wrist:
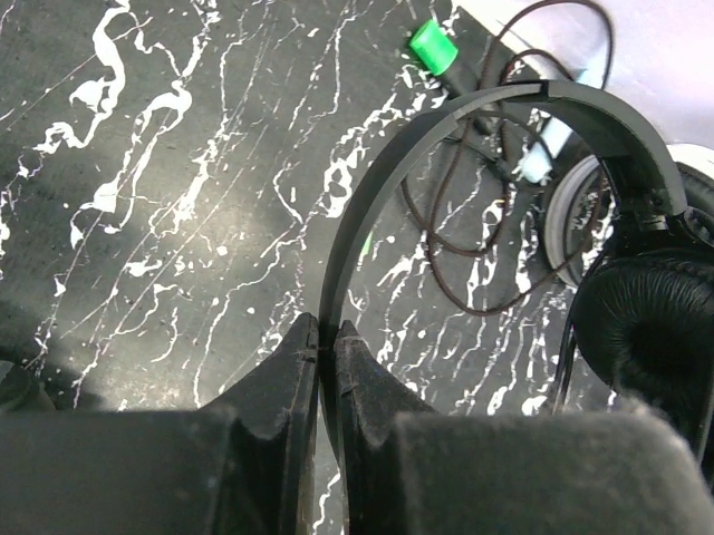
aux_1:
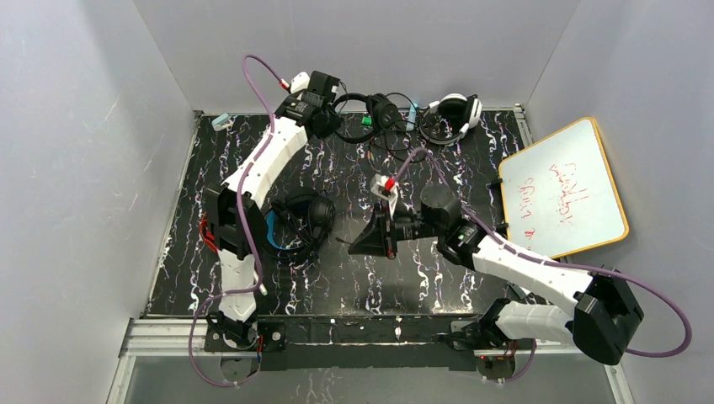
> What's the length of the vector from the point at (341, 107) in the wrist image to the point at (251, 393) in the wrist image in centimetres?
It's about 30.5 cm.
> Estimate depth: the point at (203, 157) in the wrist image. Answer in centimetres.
Roughly 31.6 cm.
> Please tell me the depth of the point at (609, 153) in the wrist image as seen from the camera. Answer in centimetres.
Approximately 16.5 cm.
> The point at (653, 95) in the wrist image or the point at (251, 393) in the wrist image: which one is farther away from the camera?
The point at (653, 95) in the wrist image lies farther out.
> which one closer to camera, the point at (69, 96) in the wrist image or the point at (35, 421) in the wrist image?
That would be the point at (35, 421) in the wrist image.
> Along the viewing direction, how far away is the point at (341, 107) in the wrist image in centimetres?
I'd say 35.7 cm.
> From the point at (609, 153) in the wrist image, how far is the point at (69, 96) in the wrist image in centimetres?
Approximately 28.3 cm.
